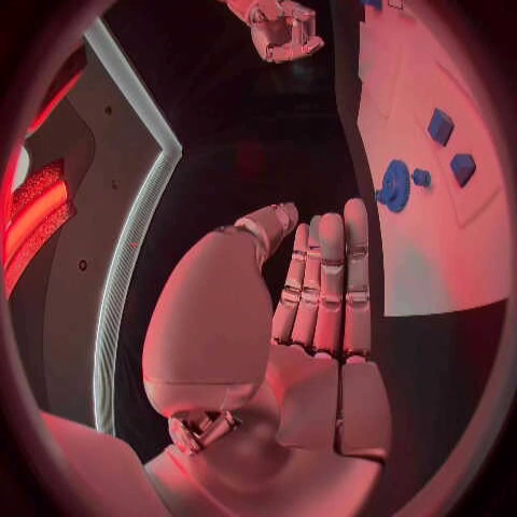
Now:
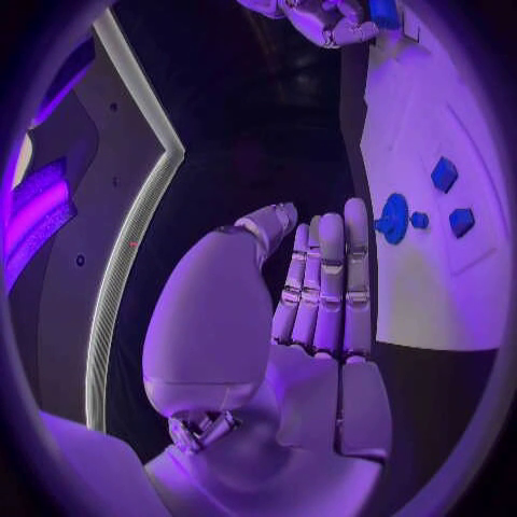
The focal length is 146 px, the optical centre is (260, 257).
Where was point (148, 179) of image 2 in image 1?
[146, 179]
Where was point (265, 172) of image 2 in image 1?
[263, 162]
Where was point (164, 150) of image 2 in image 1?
[161, 149]
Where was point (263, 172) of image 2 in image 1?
[261, 162]
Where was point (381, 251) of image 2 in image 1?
[384, 222]
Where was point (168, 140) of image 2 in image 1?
[165, 139]
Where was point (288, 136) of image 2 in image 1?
[285, 125]
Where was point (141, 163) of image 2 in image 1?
[139, 163]
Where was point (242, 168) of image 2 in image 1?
[240, 160]
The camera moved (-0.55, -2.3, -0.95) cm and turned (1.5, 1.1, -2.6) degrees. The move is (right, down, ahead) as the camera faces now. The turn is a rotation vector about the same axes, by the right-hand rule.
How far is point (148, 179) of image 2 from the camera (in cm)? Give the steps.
In image 1: (146, 179)
Lens distortion: too large to triangulate
Estimated depth ≈ 107.5 cm
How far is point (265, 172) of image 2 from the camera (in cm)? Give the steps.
In image 1: (263, 162)
Lens distortion: too large to triangulate
Estimated depth ≈ 81.8 cm
